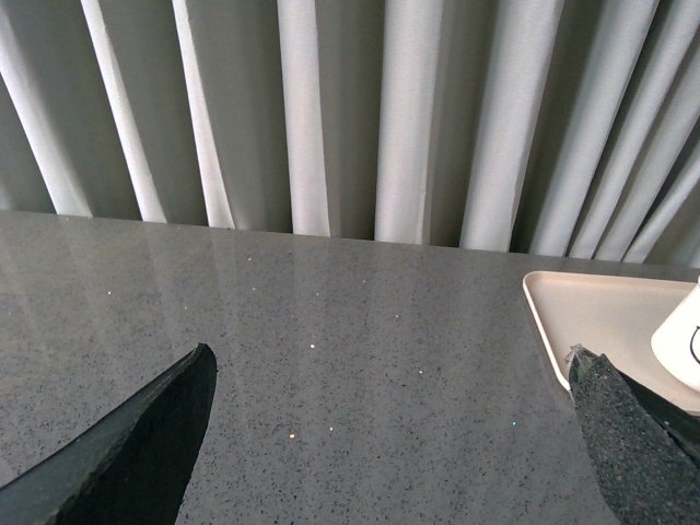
Q1. For the mug, what's the left/right correction for the gripper?
A1. Right 30.0 cm.

Q2. How far to go forward till I'm level with the mug?
A2. 24.2 cm.

